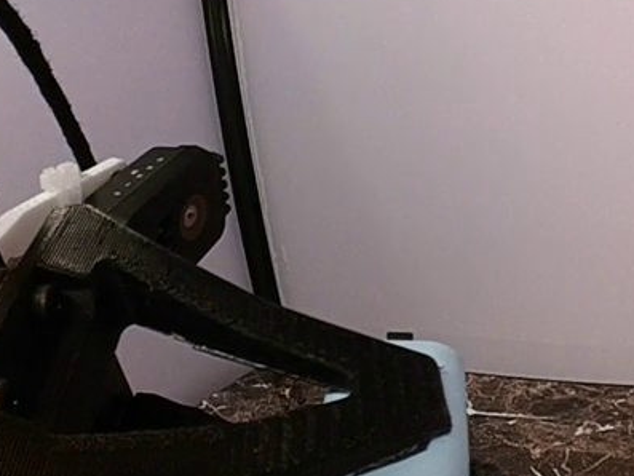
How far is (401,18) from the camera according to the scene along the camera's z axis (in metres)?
0.647

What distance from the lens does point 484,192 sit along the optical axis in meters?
0.643

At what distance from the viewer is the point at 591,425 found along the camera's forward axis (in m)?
0.505

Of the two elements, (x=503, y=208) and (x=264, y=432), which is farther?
(x=503, y=208)

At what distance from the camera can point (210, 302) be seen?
0.315 ft

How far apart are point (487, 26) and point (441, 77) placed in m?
0.087

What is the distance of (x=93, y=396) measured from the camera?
0.303 ft

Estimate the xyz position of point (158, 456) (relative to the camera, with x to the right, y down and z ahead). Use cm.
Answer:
(-2.3, 3.1, 7.2)

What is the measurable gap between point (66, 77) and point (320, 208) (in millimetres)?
407

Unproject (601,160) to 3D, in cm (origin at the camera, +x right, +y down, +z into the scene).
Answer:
(31.4, -8.4, 54.5)

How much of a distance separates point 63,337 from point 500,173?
603mm

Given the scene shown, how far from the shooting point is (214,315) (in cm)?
9.5

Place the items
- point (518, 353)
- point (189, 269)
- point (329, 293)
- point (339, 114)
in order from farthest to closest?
point (329, 293) → point (339, 114) → point (518, 353) → point (189, 269)

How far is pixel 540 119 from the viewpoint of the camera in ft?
1.890

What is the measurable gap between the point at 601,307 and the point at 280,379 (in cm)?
45.0

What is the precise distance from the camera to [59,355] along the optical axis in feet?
0.288

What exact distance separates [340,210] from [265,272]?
196 millimetres

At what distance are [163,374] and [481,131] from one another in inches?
21.68

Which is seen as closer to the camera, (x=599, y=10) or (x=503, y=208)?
(x=599, y=10)

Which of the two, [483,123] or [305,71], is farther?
[305,71]

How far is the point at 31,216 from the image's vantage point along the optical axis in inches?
5.42

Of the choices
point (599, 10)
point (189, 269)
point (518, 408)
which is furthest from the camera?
point (518, 408)

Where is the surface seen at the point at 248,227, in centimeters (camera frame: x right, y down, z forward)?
(-11.2, -1.7, 89.2)
